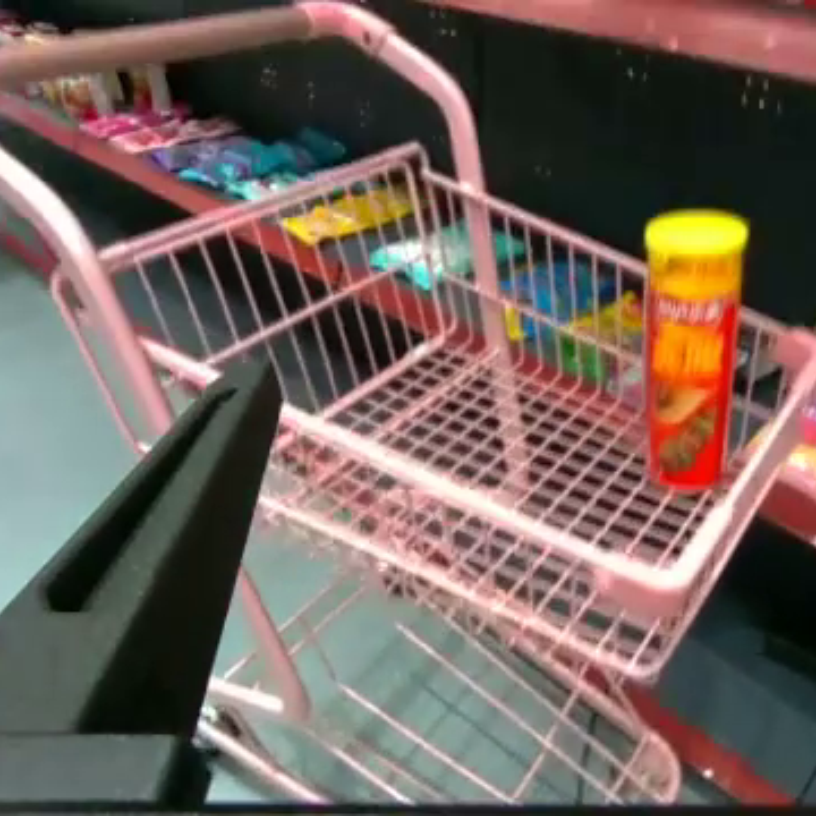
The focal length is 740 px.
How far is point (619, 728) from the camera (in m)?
0.998
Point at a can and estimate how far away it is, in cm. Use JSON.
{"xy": [690, 352], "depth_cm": 51.8}
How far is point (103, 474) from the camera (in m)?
1.445
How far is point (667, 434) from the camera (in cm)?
55.7
